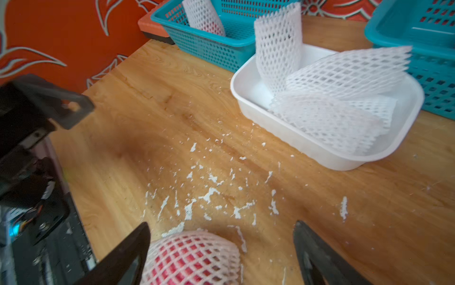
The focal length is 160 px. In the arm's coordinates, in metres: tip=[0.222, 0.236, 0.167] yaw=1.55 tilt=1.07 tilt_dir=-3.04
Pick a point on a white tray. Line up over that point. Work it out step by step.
White tray: pixel (253, 95)
Where the gripper would land: (247, 244)
Gap right in the image ≈ 0.034 m
Gap up in the image ≈ 0.257 m
Image right, in the arm's axes = (cos(yaw), sin(yaw)) = (cos(1.55), sin(1.55)) = (0.021, 1.000)
Image up, in the arm's axes = (-sin(yaw), cos(yaw)) = (-1.000, 0.021)
Move = gap right · image right + gap up · image up = 0.034 · (0.021, 1.000) + 0.257 · (-1.000, 0.021) = (-0.256, 0.039) m
Goal = tip + move = (0.222, 0.236) + (-0.256, 0.039) = (-0.034, 0.275) m
Length of the move = √((-0.256)² + 0.039²) = 0.259 m
Lined up to begin with (within 0.02 m)? 0.259 ≥ 0.02, so no
